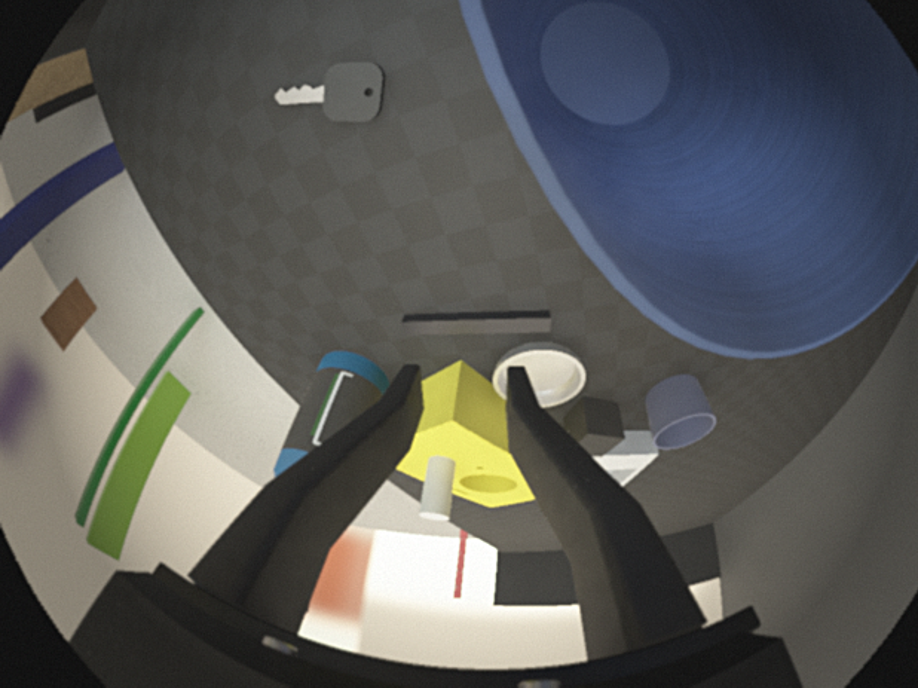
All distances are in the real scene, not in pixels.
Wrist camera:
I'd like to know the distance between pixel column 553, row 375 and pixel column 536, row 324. 50 millimetres
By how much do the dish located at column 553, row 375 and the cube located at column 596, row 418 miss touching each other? 19 millimetres
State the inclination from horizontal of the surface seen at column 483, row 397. 90 deg
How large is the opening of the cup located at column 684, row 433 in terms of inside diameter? 47 millimetres
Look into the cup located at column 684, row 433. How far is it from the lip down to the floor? 32 millimetres
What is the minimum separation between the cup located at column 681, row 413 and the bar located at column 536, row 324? 106 millimetres
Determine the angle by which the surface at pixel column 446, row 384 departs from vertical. 0 deg
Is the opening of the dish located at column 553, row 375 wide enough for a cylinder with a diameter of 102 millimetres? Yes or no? no
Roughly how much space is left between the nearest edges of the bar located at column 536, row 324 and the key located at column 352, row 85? 106 millimetres
